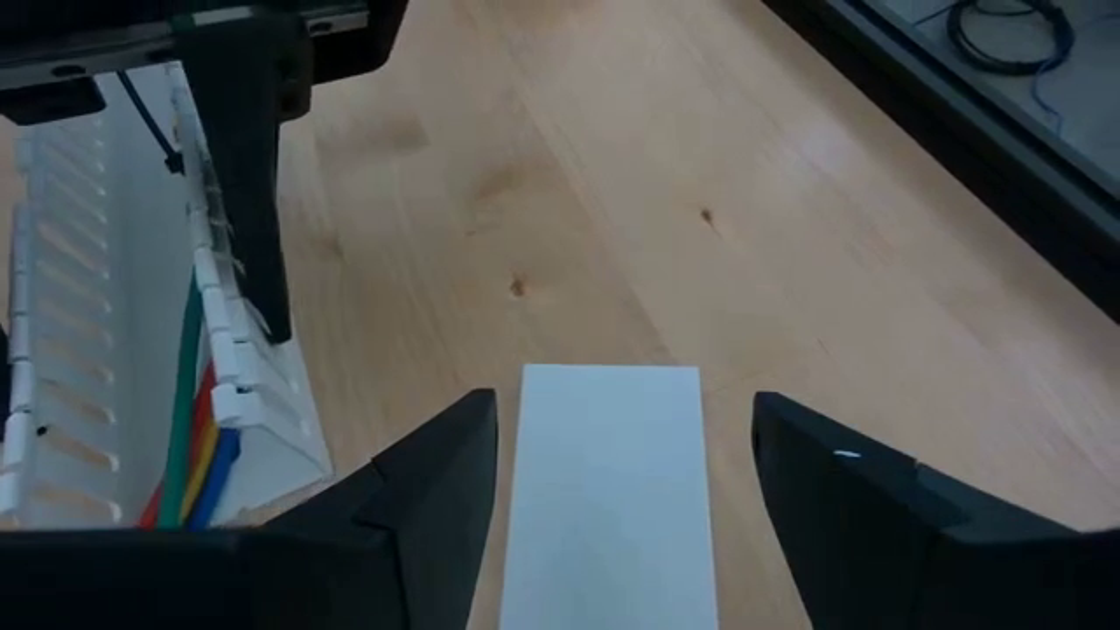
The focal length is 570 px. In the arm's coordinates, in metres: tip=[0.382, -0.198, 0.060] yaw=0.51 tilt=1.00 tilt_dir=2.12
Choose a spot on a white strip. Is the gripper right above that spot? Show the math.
White strip: pixel (608, 552)
Going straight down, the gripper lands at: (612, 510)
Error right in the picture ≈ -0.001 m
Error up in the picture ≈ -0.011 m
Picture right, in the arm's axes = (cos(yaw), sin(yaw)) = (cos(0.51), sin(0.51)) = (0.873, 0.488)
Picture up, in the arm's axes = (-sin(yaw), cos(yaw)) = (-0.488, 0.873)
Move = error right * picture right + error up * picture up = -0.001 * (0.873, 0.488) + (-0.011) * (-0.488, 0.873) = (0.004, -0.010) m
Goal = tip + move = (0.382, -0.198) + (0.004, -0.010) = (0.386, -0.208) m
Length of the move = sqrt(0.004^2 + (-0.010)^2) = 0.011 m
Lined up (within 0.02 m)? 0.011 < 0.02, so yes
